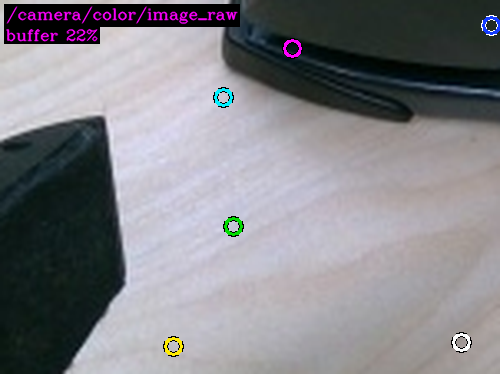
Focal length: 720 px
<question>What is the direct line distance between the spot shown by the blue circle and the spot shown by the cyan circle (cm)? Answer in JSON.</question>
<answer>{"answer_cm": 7.6}</answer>
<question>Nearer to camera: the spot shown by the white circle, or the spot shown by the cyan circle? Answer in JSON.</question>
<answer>{"answer": "spot shown by the white circle"}</answer>
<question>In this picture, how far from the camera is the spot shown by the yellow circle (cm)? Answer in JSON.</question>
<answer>{"answer_cm": 17.3}</answer>
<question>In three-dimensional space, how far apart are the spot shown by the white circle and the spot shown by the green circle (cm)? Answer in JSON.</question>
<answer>{"answer_cm": 6.2}</answer>
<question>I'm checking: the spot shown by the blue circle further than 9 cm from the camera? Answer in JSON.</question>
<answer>{"answer": true}</answer>
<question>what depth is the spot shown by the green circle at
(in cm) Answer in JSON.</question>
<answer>{"answer_cm": 18.1}</answer>
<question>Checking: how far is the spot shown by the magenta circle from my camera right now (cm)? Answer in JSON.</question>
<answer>{"answer_cm": 18.3}</answer>
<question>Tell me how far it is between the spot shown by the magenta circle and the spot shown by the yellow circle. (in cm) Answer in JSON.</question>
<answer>{"answer_cm": 7.7}</answer>
